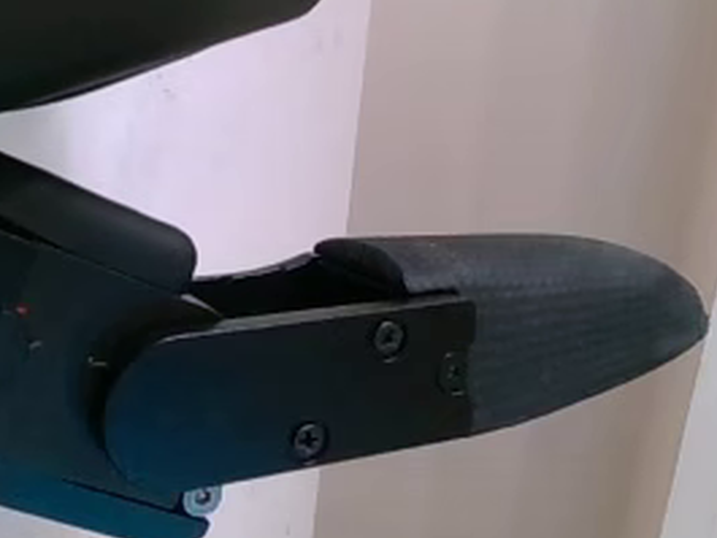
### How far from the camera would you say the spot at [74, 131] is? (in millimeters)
approximately 282 millimeters

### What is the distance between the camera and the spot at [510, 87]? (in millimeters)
approximately 656 millimeters

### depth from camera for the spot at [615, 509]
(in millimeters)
approximately 737 millimeters

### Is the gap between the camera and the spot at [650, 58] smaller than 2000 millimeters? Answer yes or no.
yes

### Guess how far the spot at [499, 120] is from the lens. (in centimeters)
approximately 66.2 centimeters

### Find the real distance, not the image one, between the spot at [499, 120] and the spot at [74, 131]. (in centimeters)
approximately 41.7 centimeters

